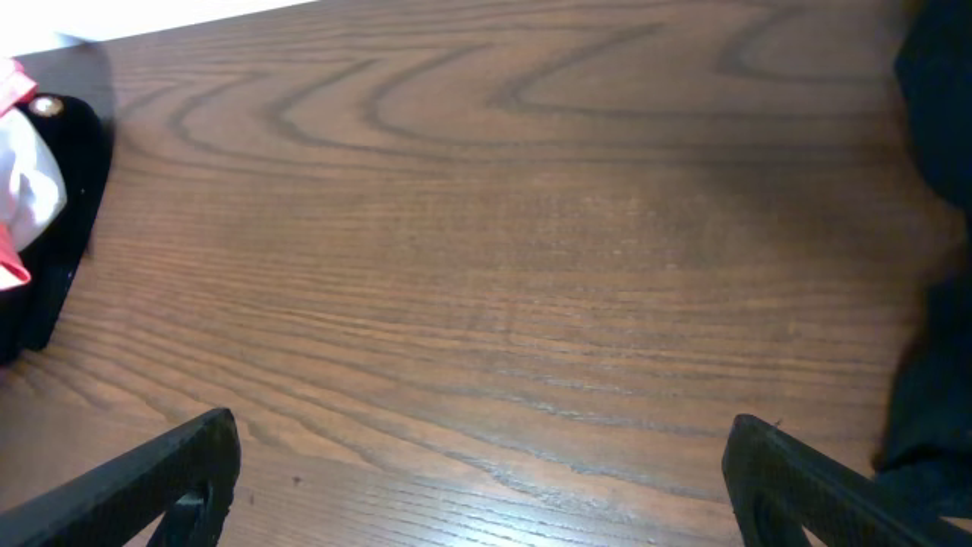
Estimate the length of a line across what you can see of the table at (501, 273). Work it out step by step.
Real size ≈ 60.5 cm
Edge pixels: (79, 273), (933, 273)
Apparent size = 933 - 79 = 854 px
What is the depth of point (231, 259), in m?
0.379
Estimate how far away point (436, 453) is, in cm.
29.1
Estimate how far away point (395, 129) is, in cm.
35.2
